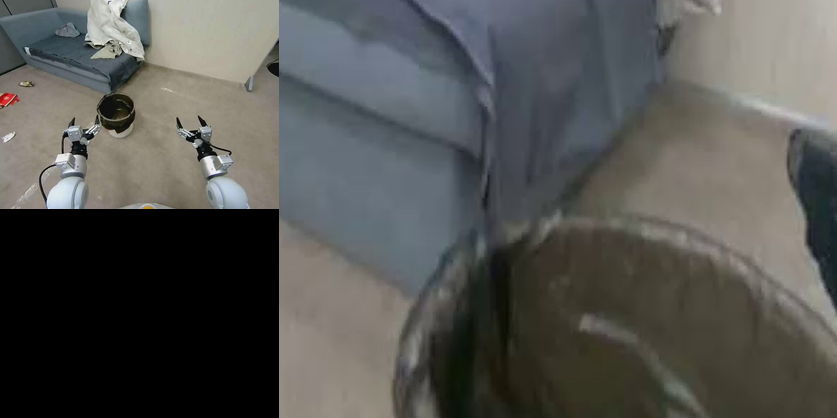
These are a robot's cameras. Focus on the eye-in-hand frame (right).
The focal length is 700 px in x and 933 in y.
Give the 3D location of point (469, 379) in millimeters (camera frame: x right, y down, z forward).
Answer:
(-55, 78, 427)

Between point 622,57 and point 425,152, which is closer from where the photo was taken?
point 425,152

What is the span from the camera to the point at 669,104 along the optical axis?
127.4cm

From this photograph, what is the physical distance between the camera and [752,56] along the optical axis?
1.29m

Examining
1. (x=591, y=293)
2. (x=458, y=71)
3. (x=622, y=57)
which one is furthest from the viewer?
(x=622, y=57)

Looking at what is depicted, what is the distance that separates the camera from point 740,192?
1088 mm

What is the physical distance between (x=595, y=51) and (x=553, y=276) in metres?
0.41

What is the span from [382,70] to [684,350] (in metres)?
0.38

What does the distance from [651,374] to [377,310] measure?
381 millimetres

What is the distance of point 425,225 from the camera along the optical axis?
74.8cm

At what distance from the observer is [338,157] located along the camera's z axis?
777 millimetres

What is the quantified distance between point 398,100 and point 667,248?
1.101 feet

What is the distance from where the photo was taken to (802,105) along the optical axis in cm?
128.7

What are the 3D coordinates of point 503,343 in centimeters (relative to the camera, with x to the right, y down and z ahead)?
(-3.6, 6.5, 45.5)

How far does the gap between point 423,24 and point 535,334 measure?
294 millimetres

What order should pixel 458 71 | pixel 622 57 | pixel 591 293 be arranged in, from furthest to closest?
pixel 622 57 > pixel 458 71 > pixel 591 293

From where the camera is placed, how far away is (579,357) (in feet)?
1.62

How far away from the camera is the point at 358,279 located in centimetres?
80.3

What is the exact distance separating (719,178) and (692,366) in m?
0.65

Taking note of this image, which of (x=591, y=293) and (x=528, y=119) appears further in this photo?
(x=528, y=119)

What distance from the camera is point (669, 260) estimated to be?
47.5cm

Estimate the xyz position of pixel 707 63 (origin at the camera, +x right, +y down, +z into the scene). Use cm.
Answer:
(26.2, -19.9, 132.4)

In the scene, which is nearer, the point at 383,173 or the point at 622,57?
the point at 383,173
